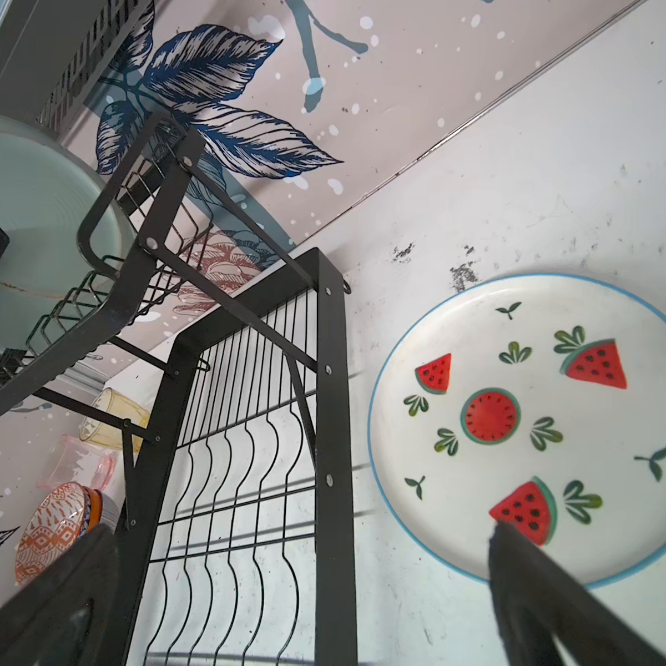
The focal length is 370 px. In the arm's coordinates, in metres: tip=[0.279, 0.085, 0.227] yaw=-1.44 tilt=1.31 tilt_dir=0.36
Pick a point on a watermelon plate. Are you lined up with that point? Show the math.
Watermelon plate: pixel (544, 426)
Going straight down, the gripper lands at: (539, 630)
Offset right in the image ≈ 0.049 m
Offset up in the image ≈ 0.095 m
Image right, in the arm's axes = (cos(yaw), sin(yaw)) = (cos(-1.44), sin(-1.44)) = (0.130, -0.991)
Image up, in the arm's axes = (-sin(yaw), cos(yaw)) = (0.991, 0.130)
Move = offset right × image right + offset up × image up = 0.049 × (0.130, -0.991) + 0.095 × (0.991, 0.130) = (0.101, -0.036) m
New position = tip + move = (0.279, 0.085) + (0.101, -0.036) = (0.380, 0.049) m
Length of the move = √(0.101² + (-0.036)²) = 0.107 m
Lined up (within 0.02 m)? 0.107 ≥ 0.02, so no
